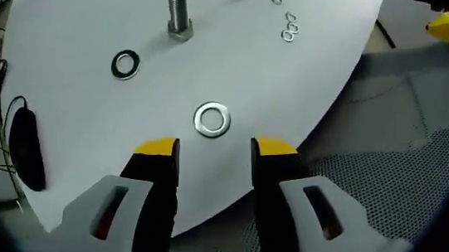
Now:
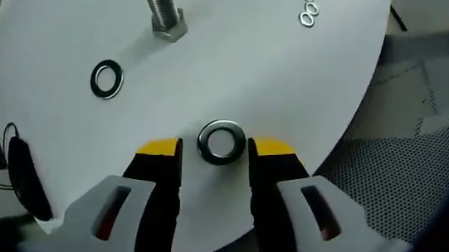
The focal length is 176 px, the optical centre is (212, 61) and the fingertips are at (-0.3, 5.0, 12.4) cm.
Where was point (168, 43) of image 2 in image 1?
[179, 43]
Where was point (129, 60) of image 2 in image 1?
[146, 52]
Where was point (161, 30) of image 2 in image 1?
[174, 32]
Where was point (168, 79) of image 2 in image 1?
[176, 70]
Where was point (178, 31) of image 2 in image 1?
[187, 35]
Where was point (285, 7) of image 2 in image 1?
[272, 25]
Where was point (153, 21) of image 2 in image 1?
[169, 25]
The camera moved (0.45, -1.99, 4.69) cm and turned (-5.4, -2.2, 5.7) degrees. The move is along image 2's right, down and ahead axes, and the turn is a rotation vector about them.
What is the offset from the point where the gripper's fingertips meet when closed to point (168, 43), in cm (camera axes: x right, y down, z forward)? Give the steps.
Match in image 1: (179, 43)
Lens distortion: small
Corrected for the turn = (179, 43) rotated by (5.4, 2.2, -5.7) degrees = (183, 29)
Shift in x = 183 - 168 = 15 px
Pixels from centre = 183 - 212 = -29 px
Depth = (focal length × move right - pixels from centre × move ahead) / shift = (176 × 0.45 - (-29) × 4.69) / 15 = (79.2 - (-136.01)) / 15 = 215.21 / 15 = 14.3 cm
Right of the camera = (x - centre x) × depth / focal length = (168 - 212) × 14.3 / 176 = -3.6 cm
Down from the camera = (y - centre y) × depth / focal length = (43 - 61) × 14.3 / 176 = -1.5 cm
From the fingertips = (right, down, depth) - fingertips = (-3.6, -1.5, 14.3) - (-0.3, 5.0, 12.4) = (-3.3, -6.5, 1.9) cm
Between the fingers? no
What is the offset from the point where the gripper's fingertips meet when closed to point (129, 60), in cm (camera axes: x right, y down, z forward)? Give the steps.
Match in image 1: (146, 52)
Lens distortion: too large to triangulate
Estimated depth ≈ 14.4 cm
Right of the camera ≈ -7.4 cm
Down from the camera ≈ -0.1 cm
From the fingertips = (right, down, depth) - fingertips = (-7.4, -0.1, 14.4) - (-0.3, 5.0, 12.4) = (-7.1, -5.1, 2.0) cm
Between the fingers? no
